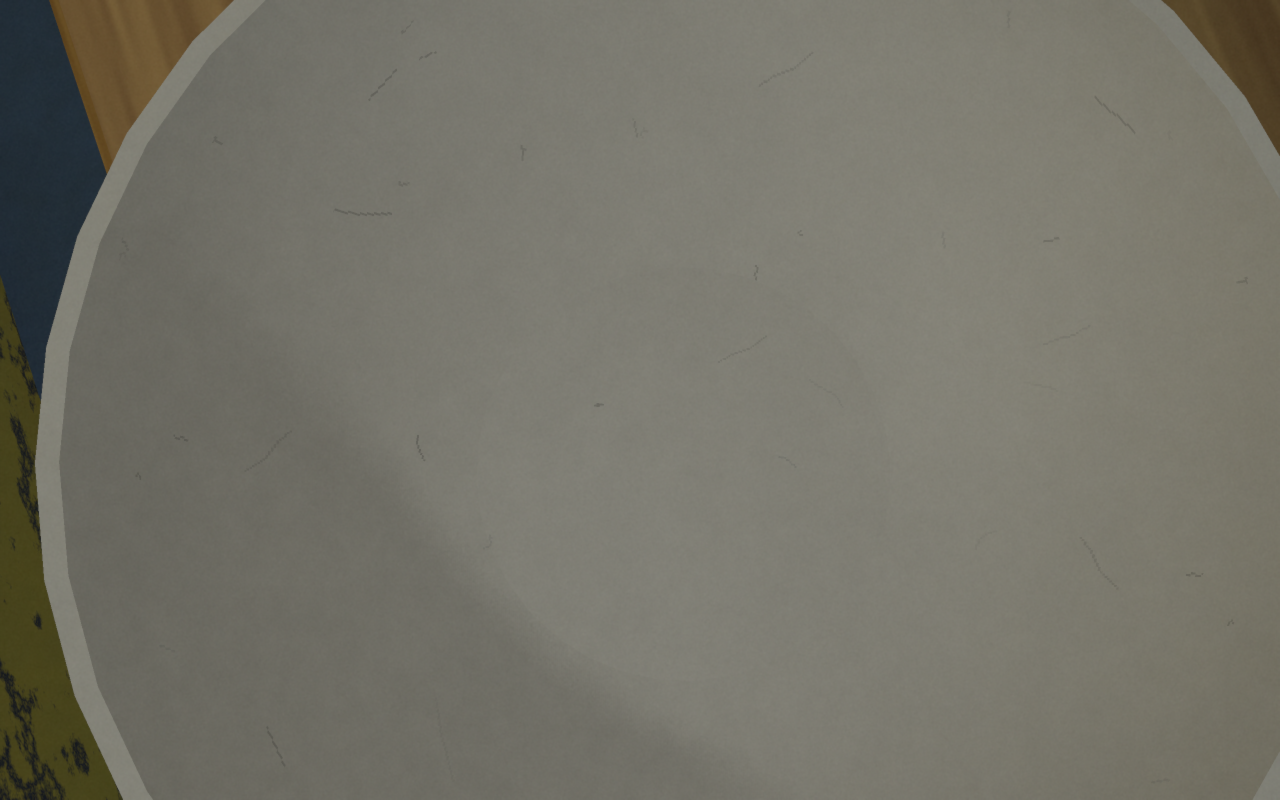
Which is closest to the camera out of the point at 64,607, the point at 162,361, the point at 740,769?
the point at 64,607

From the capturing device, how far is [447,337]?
241 mm

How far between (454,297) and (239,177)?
44 millimetres

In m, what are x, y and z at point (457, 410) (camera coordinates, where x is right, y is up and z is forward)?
(-0.030, -0.002, 0.241)

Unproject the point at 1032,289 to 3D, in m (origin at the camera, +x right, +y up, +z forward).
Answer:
(0.062, 0.017, 0.232)

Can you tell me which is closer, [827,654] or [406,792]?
[406,792]

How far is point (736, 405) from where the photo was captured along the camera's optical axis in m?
0.243

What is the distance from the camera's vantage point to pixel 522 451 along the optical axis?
24.1cm

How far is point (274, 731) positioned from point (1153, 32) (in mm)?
155

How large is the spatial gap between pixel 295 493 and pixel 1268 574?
141 millimetres

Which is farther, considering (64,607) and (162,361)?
(162,361)

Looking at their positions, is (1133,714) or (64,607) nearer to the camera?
(64,607)

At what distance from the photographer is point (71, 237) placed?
1.101 metres

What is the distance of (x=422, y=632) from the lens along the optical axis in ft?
0.763

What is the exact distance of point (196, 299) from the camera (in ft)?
0.689

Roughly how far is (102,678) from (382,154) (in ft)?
0.291

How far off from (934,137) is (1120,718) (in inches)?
3.63

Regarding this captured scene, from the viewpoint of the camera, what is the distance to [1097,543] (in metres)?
0.225

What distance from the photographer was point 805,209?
0.244 m

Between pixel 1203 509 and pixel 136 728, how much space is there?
149 millimetres

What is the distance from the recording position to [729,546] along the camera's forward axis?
0.240 meters

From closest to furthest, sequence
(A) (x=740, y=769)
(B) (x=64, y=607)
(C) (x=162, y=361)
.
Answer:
(B) (x=64, y=607) → (C) (x=162, y=361) → (A) (x=740, y=769)

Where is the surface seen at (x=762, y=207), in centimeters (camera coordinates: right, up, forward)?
(2.0, 3.2, 24.5)
